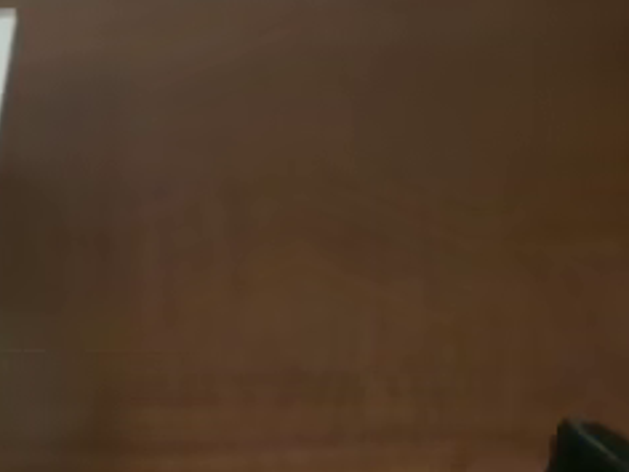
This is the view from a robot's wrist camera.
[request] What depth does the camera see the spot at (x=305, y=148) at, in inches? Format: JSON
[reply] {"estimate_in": 18.1}
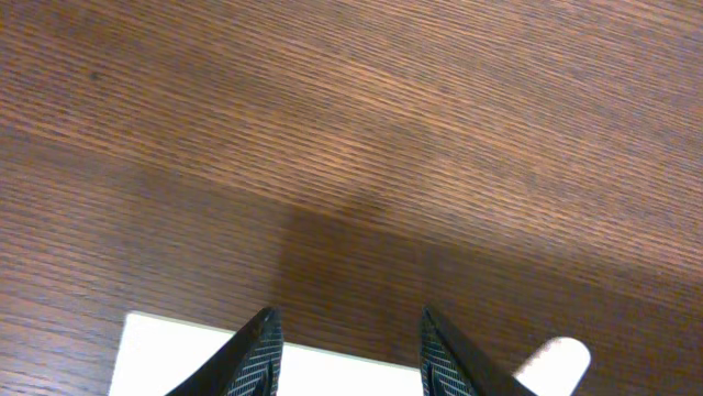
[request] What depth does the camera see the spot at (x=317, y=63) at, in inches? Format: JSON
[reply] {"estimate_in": 5.8}
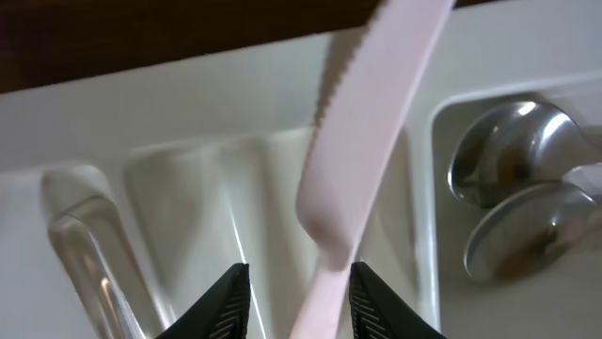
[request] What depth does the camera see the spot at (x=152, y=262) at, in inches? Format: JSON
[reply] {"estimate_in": 5.6}
